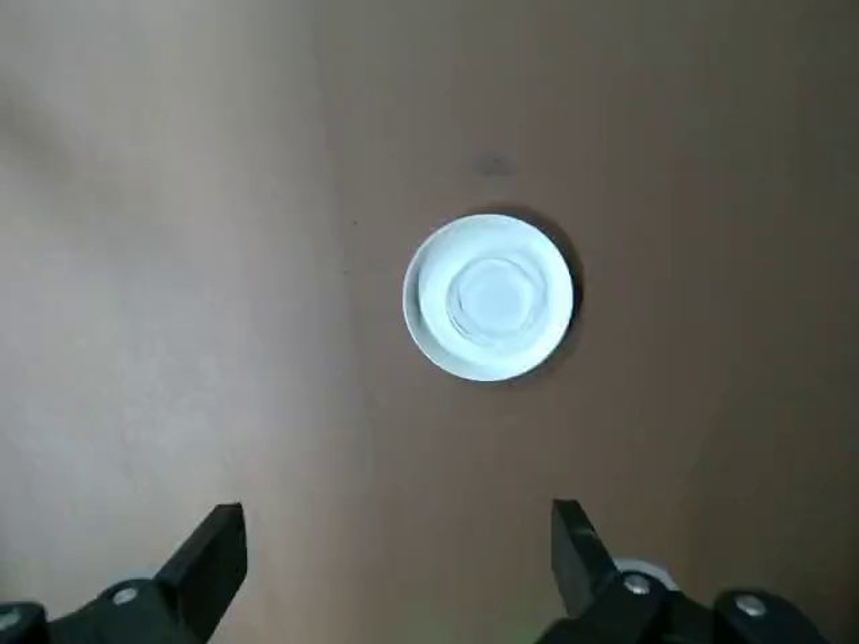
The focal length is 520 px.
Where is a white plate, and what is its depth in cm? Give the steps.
Pixel: (487, 287)
Endpoints: (403, 297), (573, 297)
Apparent size = 573 - 403 = 170 px
Actual size ~ 18.5 cm
Distance from the camera = focal length * actual size / apparent size = 520 * 18.5 / 170 = 56.6 cm
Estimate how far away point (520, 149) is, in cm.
54.7
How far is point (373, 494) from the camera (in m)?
0.642
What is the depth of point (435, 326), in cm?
59.1
